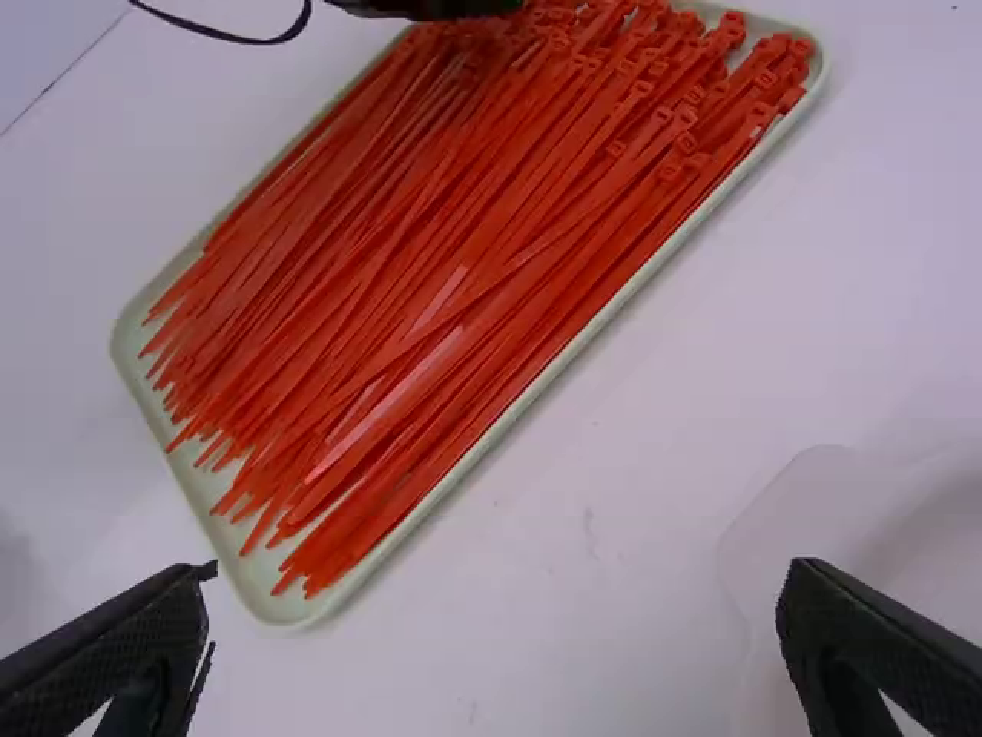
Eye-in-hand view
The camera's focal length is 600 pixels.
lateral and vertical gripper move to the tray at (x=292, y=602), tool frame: left 9.1 centimeters, down 13.6 centimeters
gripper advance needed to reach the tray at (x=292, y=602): 12.7 centimeters
